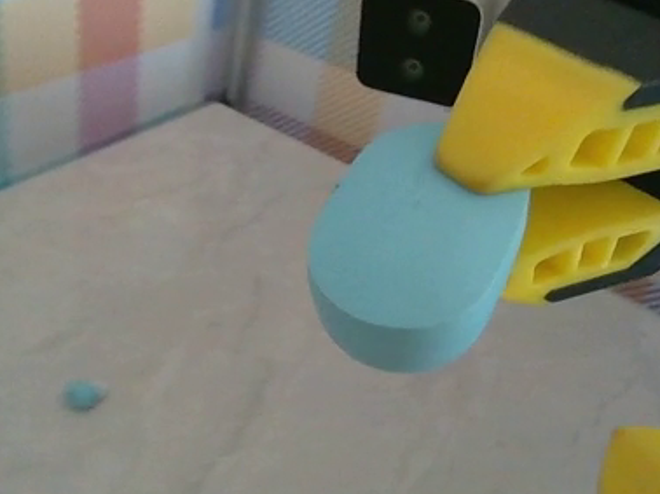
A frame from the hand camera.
Prompt: What is the depth value of the spot at <233, 182>? Use mm.
Response: 712mm

Prompt: The spot at <446, 63> nearer to the lens than the spot at <109, 238>?
Response: yes

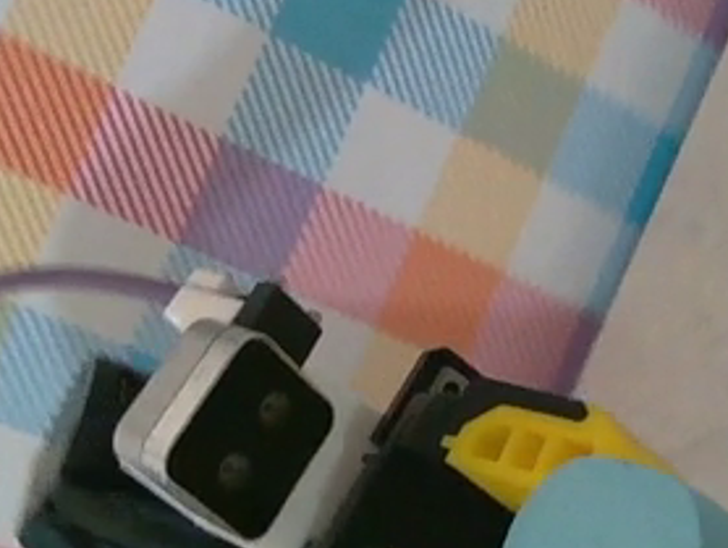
Prompt: What is the depth value of the spot at <438, 528>? Use mm.
Response: 282mm

Prompt: The spot at <595, 161> nearer to the lens than the spot at <161, 11>?
Response: no

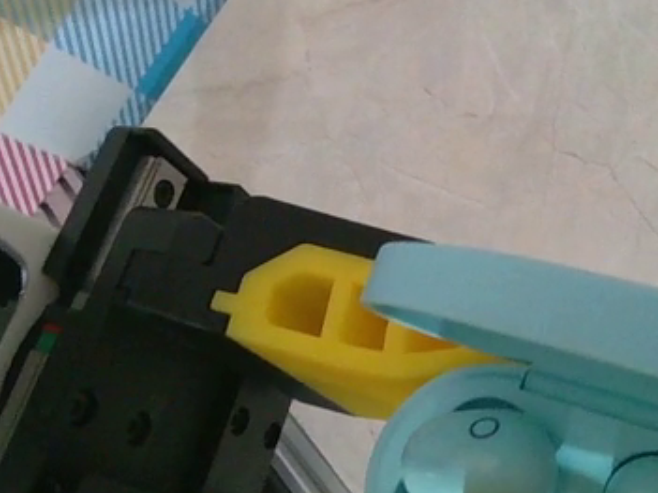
Prompt: What is the depth value of the spot at <87, 486>? Use mm.
Response: 119mm

Prompt: The spot at <576, 285> nearer to the lens than the spot at <634, 17>?
Response: yes

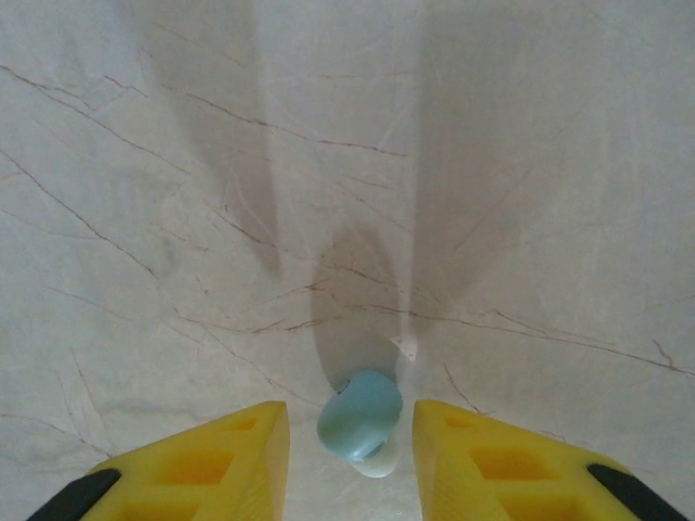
Prompt: What is the depth value of the spot at <155, 455>? Use mm.
Response: 68mm

